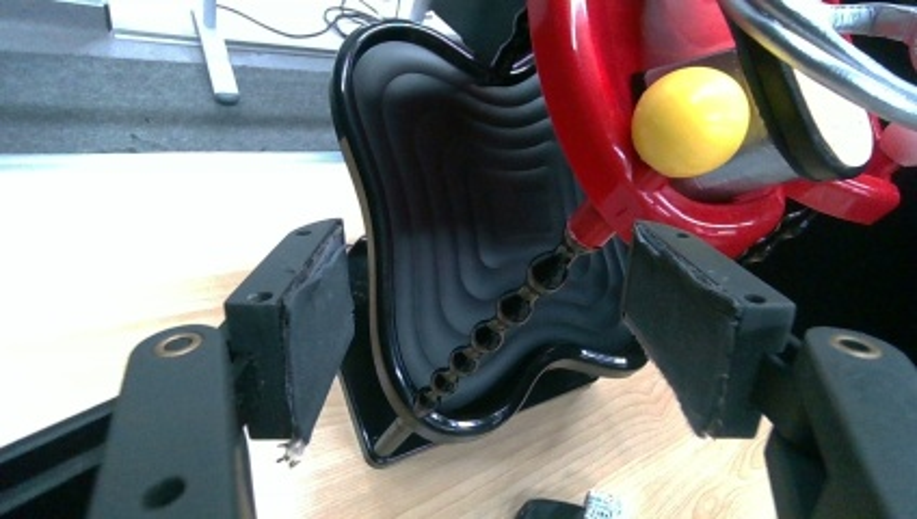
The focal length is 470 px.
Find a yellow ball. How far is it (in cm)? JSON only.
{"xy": [688, 126], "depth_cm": 13.0}
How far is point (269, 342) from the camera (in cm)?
7.3
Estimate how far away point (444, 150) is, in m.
0.358
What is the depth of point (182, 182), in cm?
44.7
